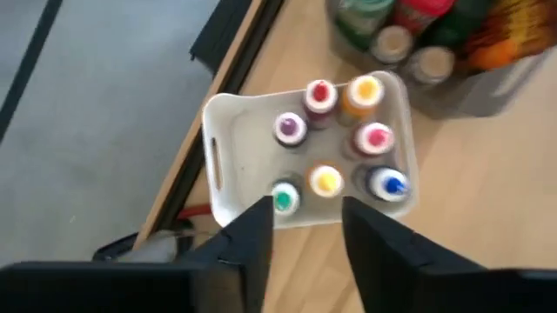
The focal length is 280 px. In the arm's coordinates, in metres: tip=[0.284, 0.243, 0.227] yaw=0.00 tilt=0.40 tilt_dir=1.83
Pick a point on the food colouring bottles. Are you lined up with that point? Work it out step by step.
Food colouring bottles: at (327, 180)
Going straight down, the gripper lands at: (310, 187)
Error right in the picture ≈ 0.014 m
Error up in the picture ≈ 0.005 m
Picture right, in the arm's axes = (cos(yaw), sin(yaw)) = (cos(0.00), sin(0.00)) = (1.000, 0.000)
Picture up, in the arm's axes = (-sin(yaw), cos(yaw)) = (0.000, 1.000)
Move = error right × picture right + error up × picture up = 0.014 × (1.000, 0.000) + 0.005 × (0.000, 1.000) = (0.014, 0.005) m
Goal = tip + move = (0.284, 0.243) + (0.014, 0.005) = (0.298, 0.248) m
Distance to move = √(0.014² + 0.005²) = 0.015 m
Lined up (within 0.02 m)? 0.015 < 0.02, so yes
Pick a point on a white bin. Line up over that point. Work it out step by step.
White bin: at (244, 156)
Going straight down, the gripper lands at: (310, 187)
Error right in the picture ≈ -0.082 m
Error up in the picture ≈ 0.031 m
Picture right, in the arm's axes = (cos(yaw), sin(yaw)) = (cos(0.00), sin(0.00)) = (1.000, 0.000)
Picture up, in the arm's axes = (-sin(yaw), cos(yaw)) = (0.000, 1.000)
Move = error right × picture right + error up × picture up = -0.082 × (1.000, 0.000) + 0.031 × (0.000, 1.000) = (-0.082, 0.031) m
Goal = tip + move = (0.284, 0.243) + (-0.082, 0.031) = (0.202, 0.274) m
Distance to move = √((-0.082)² + 0.031²) = 0.088 m
Lined up already (within 0.02 m)? 0.088 ≥ 0.02, so no
